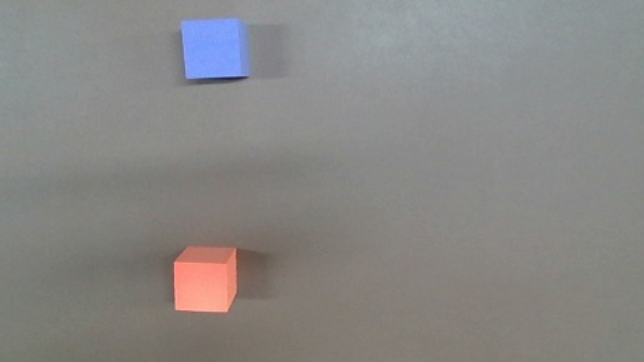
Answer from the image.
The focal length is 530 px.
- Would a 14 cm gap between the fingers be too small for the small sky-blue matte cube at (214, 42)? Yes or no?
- No.
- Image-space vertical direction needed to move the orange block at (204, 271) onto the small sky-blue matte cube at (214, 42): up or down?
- Up.
